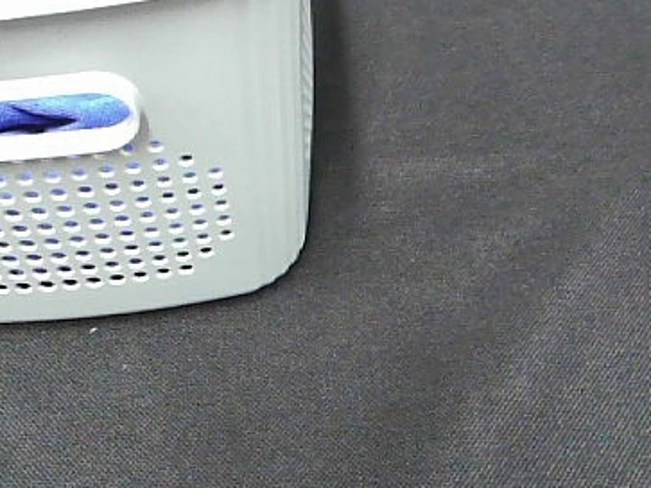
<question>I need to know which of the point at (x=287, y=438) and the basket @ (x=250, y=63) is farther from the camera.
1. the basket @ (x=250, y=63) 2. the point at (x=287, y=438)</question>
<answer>2</answer>
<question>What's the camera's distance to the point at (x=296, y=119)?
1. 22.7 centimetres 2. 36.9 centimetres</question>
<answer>2</answer>
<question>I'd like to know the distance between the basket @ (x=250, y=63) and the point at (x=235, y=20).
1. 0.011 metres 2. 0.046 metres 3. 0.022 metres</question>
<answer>3</answer>
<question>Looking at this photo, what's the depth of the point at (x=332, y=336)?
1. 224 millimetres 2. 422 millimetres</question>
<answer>2</answer>
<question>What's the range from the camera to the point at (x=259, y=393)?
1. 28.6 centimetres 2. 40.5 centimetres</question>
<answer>2</answer>
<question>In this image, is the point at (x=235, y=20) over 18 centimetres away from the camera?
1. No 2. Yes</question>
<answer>2</answer>
